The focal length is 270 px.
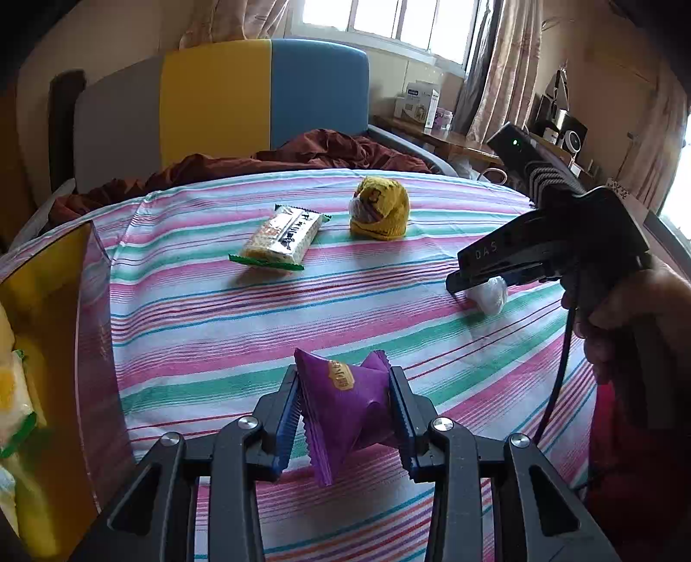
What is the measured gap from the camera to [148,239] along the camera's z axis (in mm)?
240

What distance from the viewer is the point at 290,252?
0.205 meters

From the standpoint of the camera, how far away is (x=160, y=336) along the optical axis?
6.12 inches

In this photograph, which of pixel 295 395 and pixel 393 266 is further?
pixel 393 266

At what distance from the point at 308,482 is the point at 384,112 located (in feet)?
4.868

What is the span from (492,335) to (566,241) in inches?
4.69

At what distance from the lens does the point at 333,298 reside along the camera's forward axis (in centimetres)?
20.9

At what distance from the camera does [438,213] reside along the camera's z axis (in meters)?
0.359

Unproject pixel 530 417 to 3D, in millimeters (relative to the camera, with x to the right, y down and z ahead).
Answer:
(140, 86, 147)

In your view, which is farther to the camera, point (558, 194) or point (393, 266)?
point (393, 266)

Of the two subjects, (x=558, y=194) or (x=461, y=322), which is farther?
(x=461, y=322)

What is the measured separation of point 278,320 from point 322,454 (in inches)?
4.35

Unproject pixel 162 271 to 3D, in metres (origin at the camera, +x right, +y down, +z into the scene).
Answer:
(-0.164, -0.028, 0.200)

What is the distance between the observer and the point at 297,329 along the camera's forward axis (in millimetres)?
182

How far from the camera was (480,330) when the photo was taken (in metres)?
0.206

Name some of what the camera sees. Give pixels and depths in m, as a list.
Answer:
- brown blanket [302,151]: 0.500 m
- cracker pack [283,238]: 0.218 m
- striped tablecloth [215,320]: 0.174 m
- yellow knit hat [380,209]: 0.239 m
- purple snack packet [345,400]: 0.096 m
- ball [489,294]: 0.209 m

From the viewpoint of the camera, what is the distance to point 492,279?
0.214m

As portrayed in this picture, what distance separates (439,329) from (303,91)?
0.911 m
